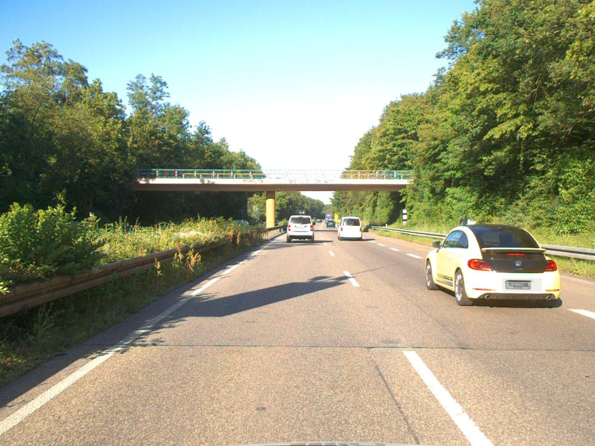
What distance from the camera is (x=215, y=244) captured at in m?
21.0

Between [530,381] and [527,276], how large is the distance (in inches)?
161

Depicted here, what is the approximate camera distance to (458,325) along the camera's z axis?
8.81 meters

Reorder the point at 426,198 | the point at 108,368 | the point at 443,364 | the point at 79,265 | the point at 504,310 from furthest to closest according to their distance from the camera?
the point at 426,198 > the point at 504,310 > the point at 79,265 > the point at 443,364 > the point at 108,368

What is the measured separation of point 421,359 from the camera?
21.9ft

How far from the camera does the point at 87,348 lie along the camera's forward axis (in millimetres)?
7108

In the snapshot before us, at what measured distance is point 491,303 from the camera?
997 centimetres

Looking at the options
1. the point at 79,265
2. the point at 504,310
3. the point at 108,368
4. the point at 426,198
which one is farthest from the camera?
the point at 426,198

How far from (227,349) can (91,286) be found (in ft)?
10.3

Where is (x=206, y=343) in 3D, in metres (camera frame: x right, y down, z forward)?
(-1.11, 1.42, 7.39)

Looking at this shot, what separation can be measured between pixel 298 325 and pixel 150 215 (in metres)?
71.4

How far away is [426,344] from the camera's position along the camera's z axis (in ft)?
24.4

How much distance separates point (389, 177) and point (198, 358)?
212 ft

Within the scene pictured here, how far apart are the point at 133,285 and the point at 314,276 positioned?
595 centimetres

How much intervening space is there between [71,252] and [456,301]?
7.04 m

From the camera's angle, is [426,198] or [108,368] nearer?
[108,368]

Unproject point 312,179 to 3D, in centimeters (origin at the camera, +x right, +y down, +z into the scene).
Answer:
(181, -480, 6969)

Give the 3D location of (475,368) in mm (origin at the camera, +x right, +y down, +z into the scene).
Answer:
(1872, 1465, 6305)

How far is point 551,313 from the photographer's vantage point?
33.2 feet

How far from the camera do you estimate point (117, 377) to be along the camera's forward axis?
579 cm

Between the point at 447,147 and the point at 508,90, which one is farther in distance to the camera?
the point at 447,147

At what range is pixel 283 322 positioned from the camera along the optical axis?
8902 mm

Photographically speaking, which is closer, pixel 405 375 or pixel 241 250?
pixel 405 375
